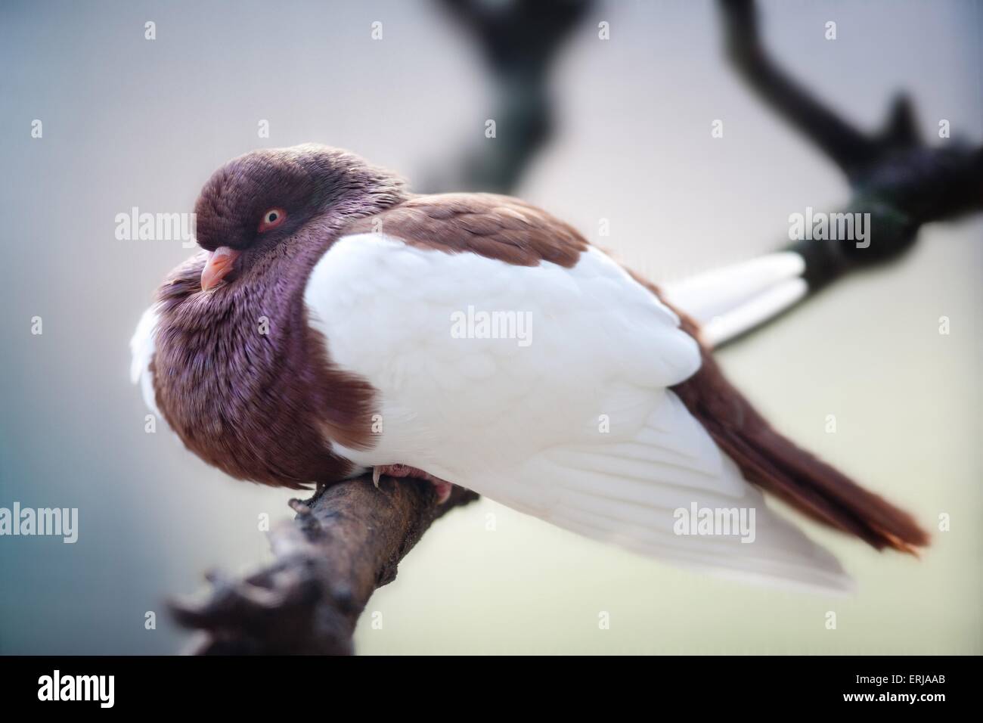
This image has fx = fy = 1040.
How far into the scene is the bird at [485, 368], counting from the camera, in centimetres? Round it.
36 centimetres
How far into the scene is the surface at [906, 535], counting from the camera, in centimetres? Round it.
39 centimetres
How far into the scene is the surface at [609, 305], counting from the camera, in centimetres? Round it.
38 centimetres
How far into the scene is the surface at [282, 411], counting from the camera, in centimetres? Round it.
37 centimetres
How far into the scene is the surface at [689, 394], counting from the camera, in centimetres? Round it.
40 centimetres
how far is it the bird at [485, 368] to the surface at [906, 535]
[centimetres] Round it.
17 centimetres
